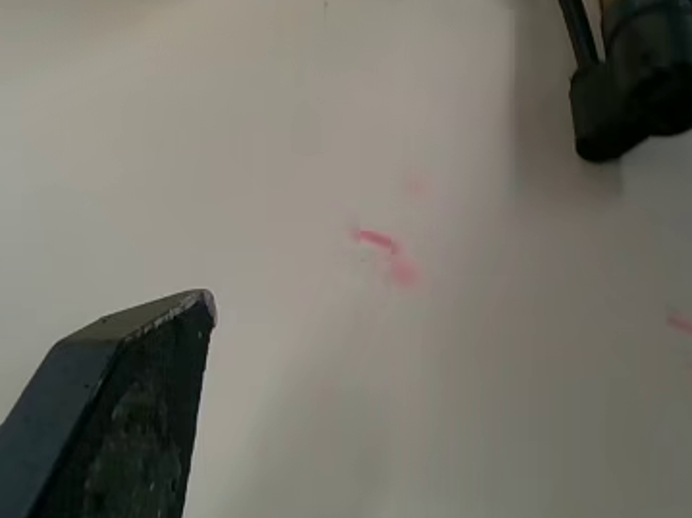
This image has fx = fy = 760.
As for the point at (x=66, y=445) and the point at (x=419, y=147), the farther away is the point at (x=419, y=147).
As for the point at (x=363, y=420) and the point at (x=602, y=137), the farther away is the point at (x=602, y=137).
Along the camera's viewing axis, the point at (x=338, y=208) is 217mm out.
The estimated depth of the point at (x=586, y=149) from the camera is 227mm.
